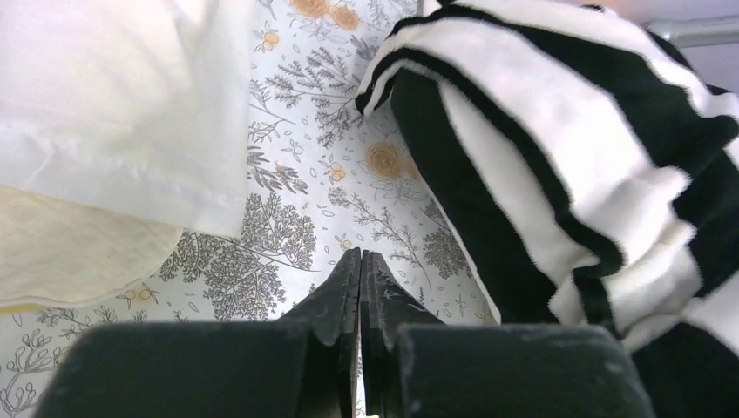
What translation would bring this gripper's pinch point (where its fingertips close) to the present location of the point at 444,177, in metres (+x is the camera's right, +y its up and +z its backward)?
(0.054, 0.044, -0.119)

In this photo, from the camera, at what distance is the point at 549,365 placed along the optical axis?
0.104ft

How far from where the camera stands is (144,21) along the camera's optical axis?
0.702ft

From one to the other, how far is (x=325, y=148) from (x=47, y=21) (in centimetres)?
20.4

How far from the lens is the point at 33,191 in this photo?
0.517 ft

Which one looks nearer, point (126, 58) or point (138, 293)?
point (126, 58)

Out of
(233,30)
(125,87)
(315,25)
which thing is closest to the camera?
(125,87)

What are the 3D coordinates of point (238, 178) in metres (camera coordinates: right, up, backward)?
(-0.102, 0.027, -0.288)

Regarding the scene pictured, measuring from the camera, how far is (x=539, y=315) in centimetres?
25.9

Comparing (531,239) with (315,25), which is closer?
(531,239)

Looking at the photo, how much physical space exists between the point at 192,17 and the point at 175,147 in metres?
0.091

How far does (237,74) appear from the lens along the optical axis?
1.046 feet

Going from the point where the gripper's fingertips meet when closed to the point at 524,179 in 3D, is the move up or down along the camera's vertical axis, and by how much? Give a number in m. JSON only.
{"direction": "up", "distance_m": 0.040}

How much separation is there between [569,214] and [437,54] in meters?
0.131

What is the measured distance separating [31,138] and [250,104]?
0.182m

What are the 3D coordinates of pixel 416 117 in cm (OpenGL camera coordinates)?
(3.2, 6.9, -26.9)

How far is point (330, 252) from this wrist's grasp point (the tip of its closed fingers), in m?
0.177

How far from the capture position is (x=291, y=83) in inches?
13.67

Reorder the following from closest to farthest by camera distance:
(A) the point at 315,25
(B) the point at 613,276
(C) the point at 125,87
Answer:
(C) the point at 125,87 < (B) the point at 613,276 < (A) the point at 315,25

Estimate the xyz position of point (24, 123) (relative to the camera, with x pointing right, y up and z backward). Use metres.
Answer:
(-0.149, 0.039, -0.160)

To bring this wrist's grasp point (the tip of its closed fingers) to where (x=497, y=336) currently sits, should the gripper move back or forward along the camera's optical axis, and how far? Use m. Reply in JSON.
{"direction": "back", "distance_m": 0.116}

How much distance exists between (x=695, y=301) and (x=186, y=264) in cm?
33.4

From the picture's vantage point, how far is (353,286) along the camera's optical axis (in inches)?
4.10

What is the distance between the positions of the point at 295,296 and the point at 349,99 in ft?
0.639

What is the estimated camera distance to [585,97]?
230mm

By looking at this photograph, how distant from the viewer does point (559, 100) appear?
0.228 meters

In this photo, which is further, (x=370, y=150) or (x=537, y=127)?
(x=370, y=150)
